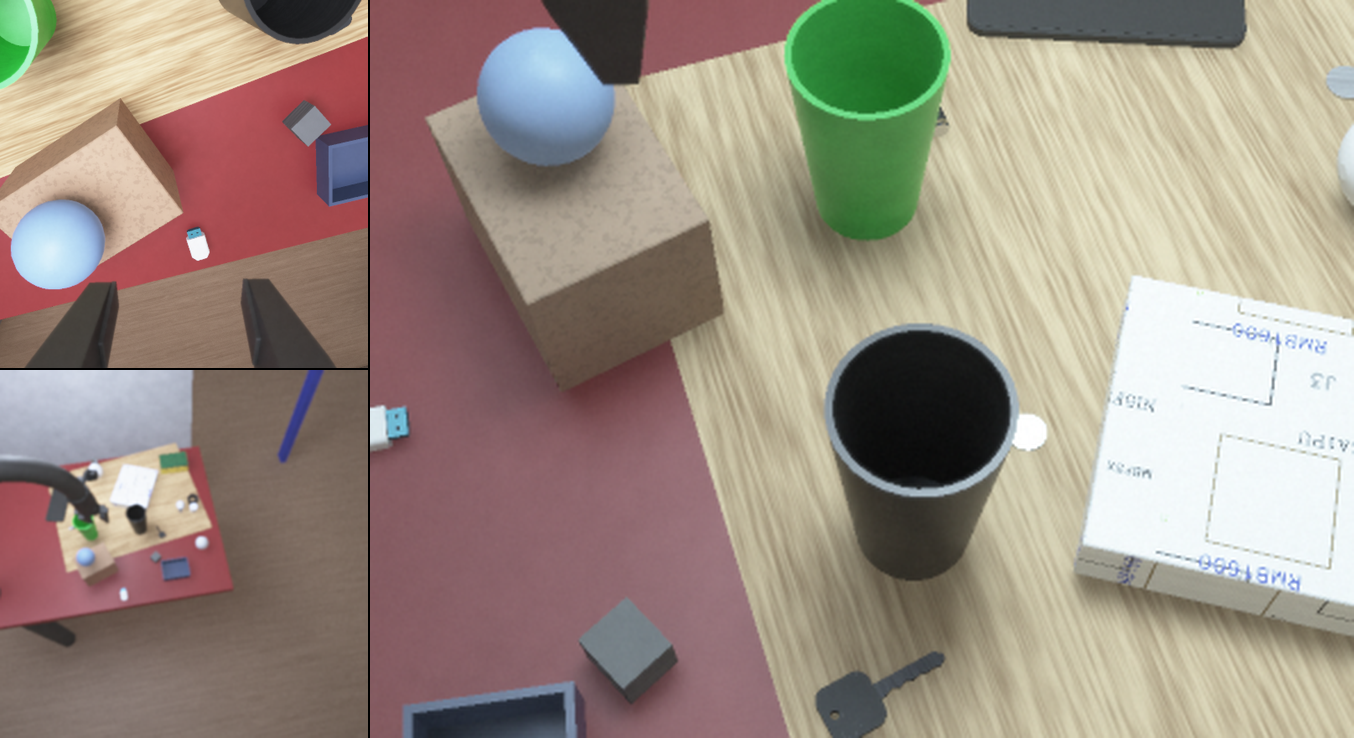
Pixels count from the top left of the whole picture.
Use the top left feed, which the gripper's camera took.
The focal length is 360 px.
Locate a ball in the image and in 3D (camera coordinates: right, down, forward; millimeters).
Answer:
[58,244], at (-72, 35, 213)

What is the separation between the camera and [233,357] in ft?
5.730

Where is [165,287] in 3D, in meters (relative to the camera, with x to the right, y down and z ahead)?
(-0.074, 0.420, 1.496)

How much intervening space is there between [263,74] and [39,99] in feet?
0.633

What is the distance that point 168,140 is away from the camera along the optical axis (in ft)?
1.085

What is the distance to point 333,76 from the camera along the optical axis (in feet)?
1.057

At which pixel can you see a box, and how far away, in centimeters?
[97, 178], 25.3 centimeters

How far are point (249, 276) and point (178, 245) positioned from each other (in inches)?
48.14

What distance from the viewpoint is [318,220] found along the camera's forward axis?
0.395 m

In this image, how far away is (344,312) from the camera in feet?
5.624

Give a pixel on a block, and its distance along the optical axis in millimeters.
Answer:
(306,122), 315 millimeters

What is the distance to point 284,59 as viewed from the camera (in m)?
0.309

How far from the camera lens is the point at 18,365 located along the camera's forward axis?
5.194ft

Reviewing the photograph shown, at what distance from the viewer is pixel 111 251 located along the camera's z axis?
0.926 ft

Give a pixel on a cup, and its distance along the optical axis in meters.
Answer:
(1, 22), 0.268 meters

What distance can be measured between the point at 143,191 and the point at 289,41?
14.0 cm

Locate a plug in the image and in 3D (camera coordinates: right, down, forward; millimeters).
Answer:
(197, 243), at (14, 62, 377)

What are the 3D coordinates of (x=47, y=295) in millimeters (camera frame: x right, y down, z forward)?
(-144, 117, 393)

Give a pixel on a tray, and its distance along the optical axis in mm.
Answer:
(365, 161), 365 mm
